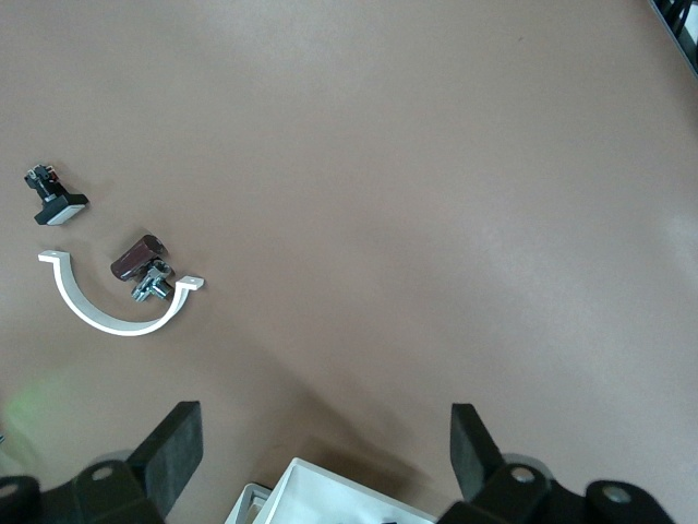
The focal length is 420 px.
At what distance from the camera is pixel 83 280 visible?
1.781 feet

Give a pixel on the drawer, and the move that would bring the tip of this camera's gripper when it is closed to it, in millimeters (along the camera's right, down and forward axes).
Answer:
(326, 490), offset (-21, 208, 343)

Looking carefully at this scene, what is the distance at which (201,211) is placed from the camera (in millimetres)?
511

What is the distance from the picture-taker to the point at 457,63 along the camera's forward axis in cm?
45.2

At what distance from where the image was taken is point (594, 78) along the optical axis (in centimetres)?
45.2

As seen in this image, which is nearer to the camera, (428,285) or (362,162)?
(362,162)

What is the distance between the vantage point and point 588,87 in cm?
45.6

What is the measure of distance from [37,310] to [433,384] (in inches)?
21.26

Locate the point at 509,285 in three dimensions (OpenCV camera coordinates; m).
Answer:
(0.197, 0.024, 0.529)

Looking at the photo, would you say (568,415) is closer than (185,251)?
No

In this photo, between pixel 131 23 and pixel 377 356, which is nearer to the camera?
pixel 131 23

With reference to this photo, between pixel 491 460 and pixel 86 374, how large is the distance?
0.633 m

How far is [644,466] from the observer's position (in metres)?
0.611

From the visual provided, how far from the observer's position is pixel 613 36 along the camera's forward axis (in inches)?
17.31

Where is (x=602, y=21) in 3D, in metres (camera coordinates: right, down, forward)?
(0.260, -0.255, 0.436)

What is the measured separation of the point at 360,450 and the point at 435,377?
0.528ft

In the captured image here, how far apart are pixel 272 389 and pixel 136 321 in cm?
20.2

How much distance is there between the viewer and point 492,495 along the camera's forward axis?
0.336 ft
